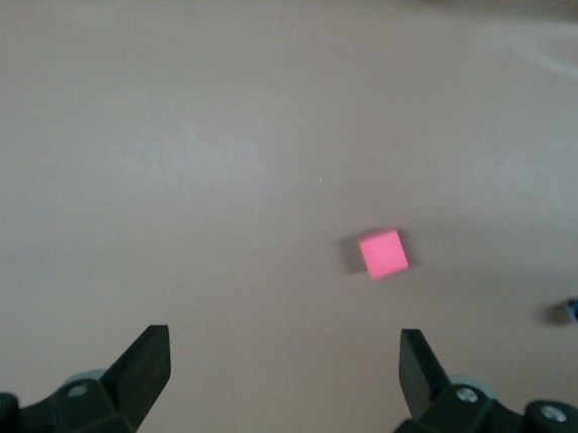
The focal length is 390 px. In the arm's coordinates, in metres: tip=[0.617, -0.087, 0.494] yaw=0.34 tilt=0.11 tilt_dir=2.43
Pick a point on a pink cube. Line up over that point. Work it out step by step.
Pink cube: at (382, 249)
Going straight down, the gripper lands at: (321, 242)
Offset right in the picture ≈ 0.094 m
Offset up in the picture ≈ -0.007 m
Picture right, in the arm's axes = (cos(yaw), sin(yaw)) = (cos(0.34), sin(0.34)) = (0.943, 0.333)
Picture up, in the arm's axes = (-sin(yaw), cos(yaw)) = (-0.333, 0.943)
Move = offset right × picture right + offset up × picture up = 0.094 × (0.943, 0.333) + (-0.007) × (-0.333, 0.943) = (0.091, 0.025) m
New position = tip + move = (0.617, -0.087) + (0.091, 0.025) = (0.708, -0.062) m
Length of the move = √(0.091² + 0.025²) = 0.094 m
Lined up already (within 0.02 m)? 0.094 ≥ 0.02, so no
